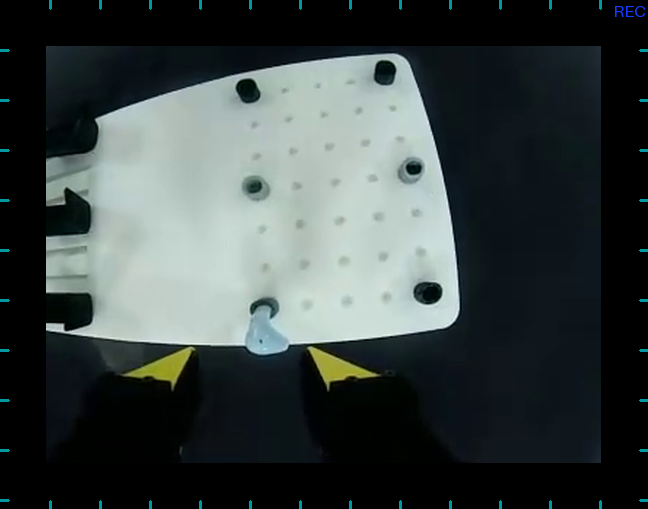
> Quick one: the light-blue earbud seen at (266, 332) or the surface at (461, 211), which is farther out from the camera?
surface at (461, 211)
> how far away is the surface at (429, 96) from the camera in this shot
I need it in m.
0.160
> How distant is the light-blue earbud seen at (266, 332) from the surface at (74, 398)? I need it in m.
0.182
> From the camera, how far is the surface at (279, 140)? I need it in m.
0.157
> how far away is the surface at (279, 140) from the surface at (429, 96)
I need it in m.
0.095
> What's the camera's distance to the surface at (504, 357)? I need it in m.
0.152
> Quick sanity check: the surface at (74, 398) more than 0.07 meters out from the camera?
Yes.
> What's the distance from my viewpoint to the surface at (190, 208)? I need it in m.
0.156
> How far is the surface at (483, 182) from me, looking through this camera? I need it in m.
0.157
